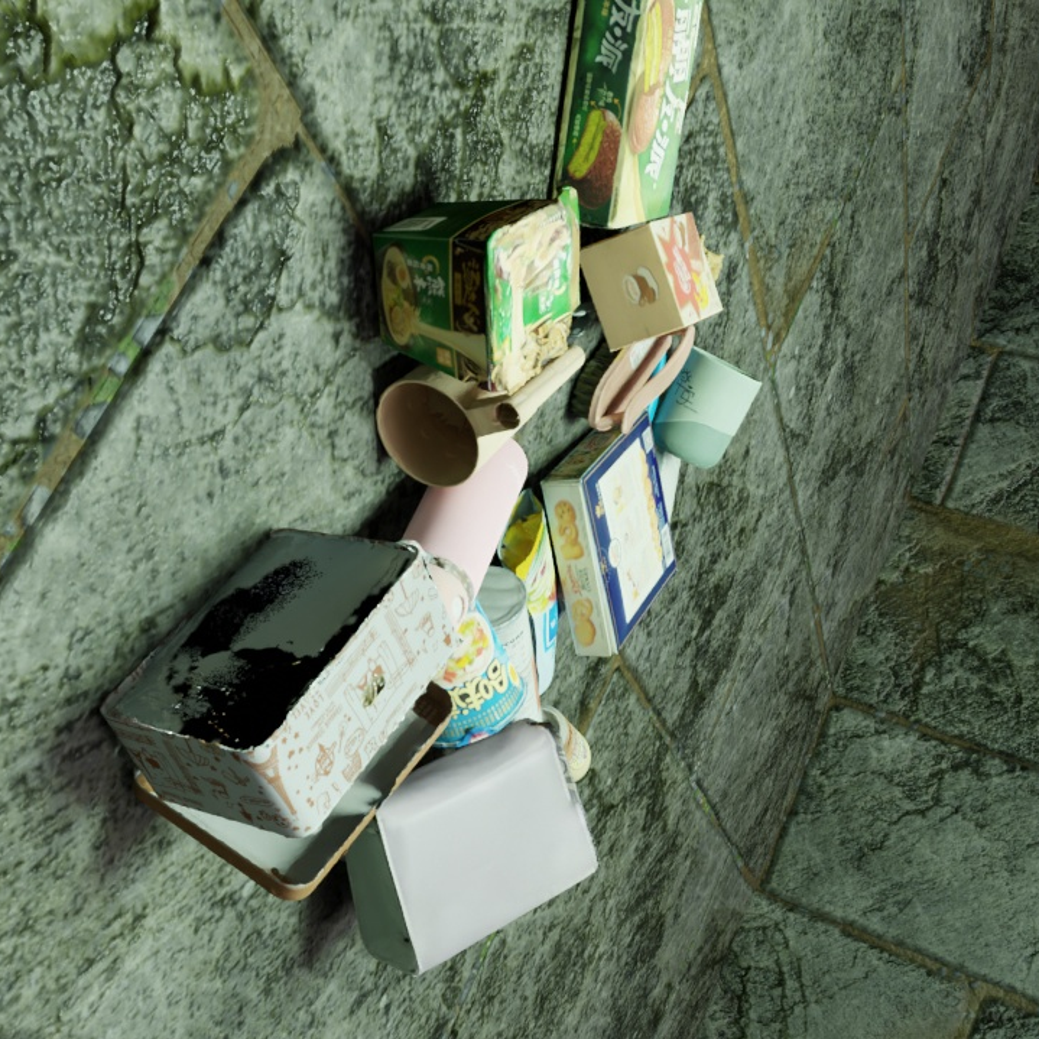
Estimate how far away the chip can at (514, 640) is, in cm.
116.9
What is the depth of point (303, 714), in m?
0.745
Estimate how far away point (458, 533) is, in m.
0.922
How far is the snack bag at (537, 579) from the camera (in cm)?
122.1
